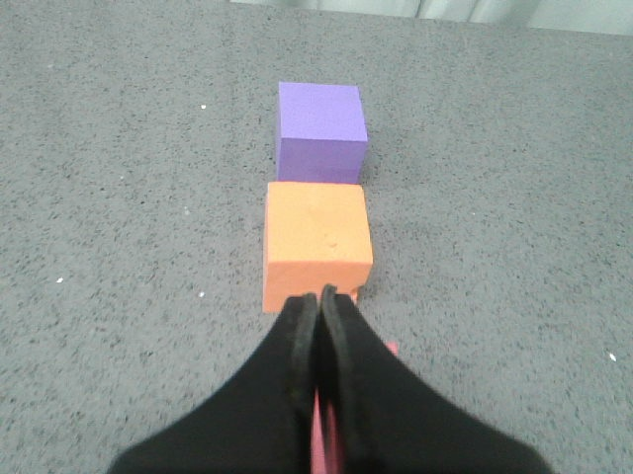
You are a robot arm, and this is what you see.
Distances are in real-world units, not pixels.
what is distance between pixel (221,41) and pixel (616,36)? 475 mm
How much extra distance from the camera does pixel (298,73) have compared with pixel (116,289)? 164 mm
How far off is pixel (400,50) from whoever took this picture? 519 mm
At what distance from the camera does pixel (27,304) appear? 297 mm
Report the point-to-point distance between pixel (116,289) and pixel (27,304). 51 mm
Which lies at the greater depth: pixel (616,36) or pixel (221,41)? Pixel (616,36)
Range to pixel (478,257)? 361 mm
